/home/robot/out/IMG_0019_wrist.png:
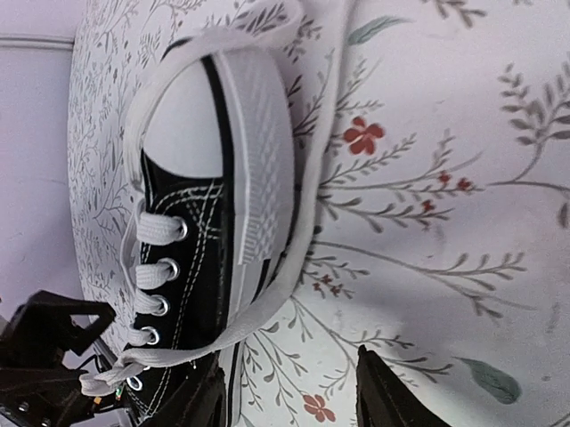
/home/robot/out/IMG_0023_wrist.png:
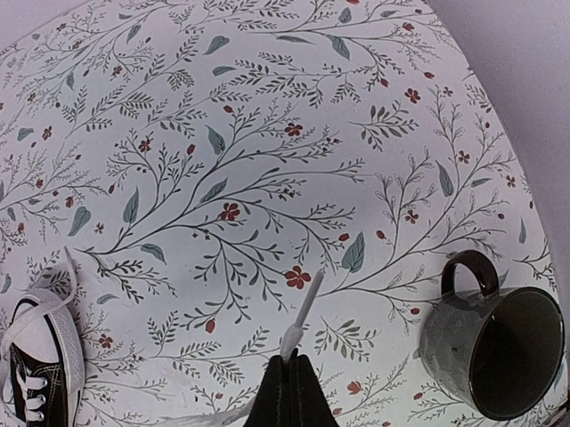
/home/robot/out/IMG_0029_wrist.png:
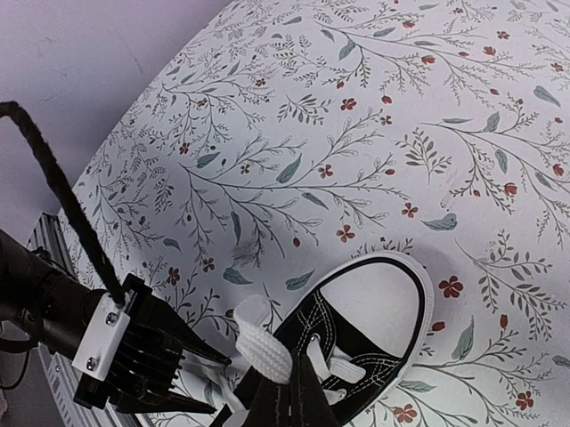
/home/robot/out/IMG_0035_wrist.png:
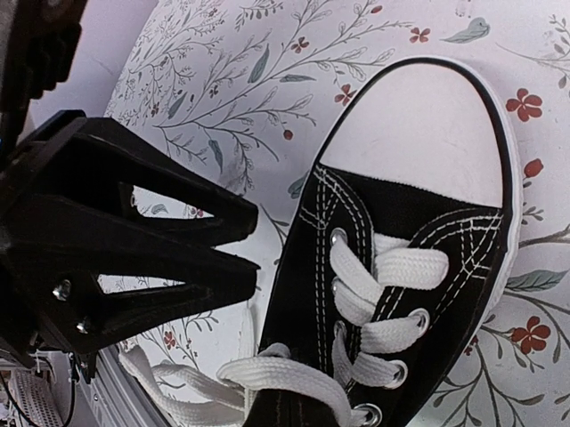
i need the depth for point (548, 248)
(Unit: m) About 0.086 meters.
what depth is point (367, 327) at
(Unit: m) About 0.079 meters.
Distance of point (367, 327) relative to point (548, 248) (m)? About 0.081 meters.
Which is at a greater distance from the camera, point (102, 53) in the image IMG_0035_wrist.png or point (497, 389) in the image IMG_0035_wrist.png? Point (102, 53) in the image IMG_0035_wrist.png.
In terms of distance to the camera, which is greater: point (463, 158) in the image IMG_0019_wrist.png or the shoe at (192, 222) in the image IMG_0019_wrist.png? The shoe at (192, 222) in the image IMG_0019_wrist.png.
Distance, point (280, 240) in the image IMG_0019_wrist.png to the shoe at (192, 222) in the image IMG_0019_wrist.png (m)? About 0.033 meters.
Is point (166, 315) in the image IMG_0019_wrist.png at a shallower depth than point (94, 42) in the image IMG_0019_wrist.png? Yes.
